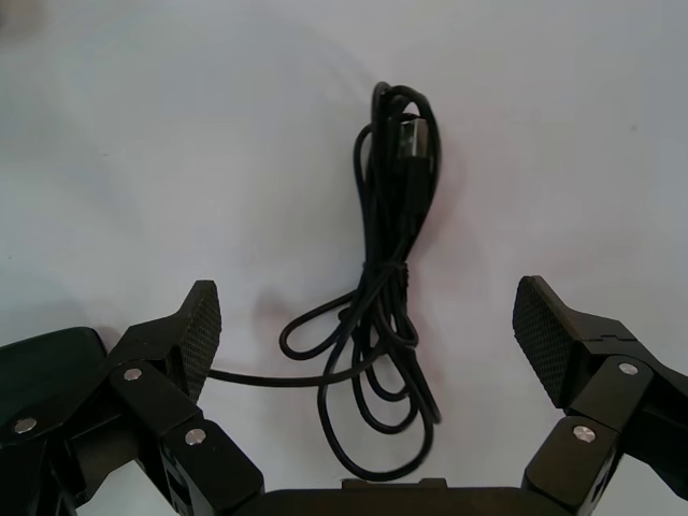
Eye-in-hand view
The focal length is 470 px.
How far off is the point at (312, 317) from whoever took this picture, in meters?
0.225 m from the camera.
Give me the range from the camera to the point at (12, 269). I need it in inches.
Close to 9.6 in.
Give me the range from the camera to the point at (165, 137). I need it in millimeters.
The depth is 244 mm.
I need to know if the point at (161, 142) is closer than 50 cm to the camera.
Yes.
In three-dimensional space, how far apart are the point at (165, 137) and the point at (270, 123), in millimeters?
approx 56 mm
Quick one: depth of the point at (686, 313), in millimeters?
212 mm, roughly.
